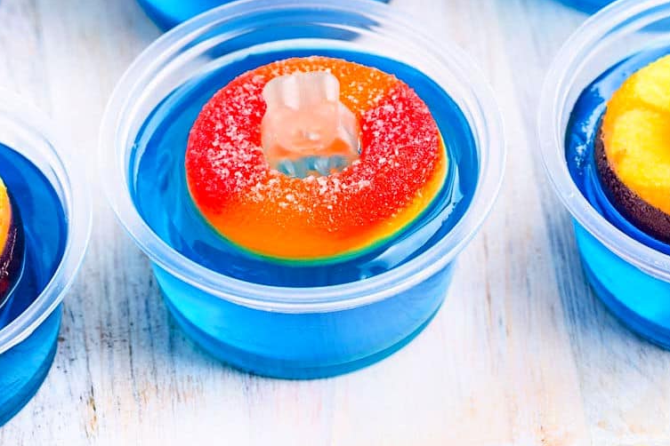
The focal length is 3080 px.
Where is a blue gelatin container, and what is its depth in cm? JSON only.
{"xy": [268, 289], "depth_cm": 44.3}
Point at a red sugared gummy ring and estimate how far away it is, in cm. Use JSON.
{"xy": [317, 199], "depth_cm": 45.5}
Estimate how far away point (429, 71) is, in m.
0.486
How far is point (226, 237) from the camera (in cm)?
46.0
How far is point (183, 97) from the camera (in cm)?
48.5
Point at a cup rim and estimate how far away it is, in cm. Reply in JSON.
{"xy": [328, 19], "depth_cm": 48.9}
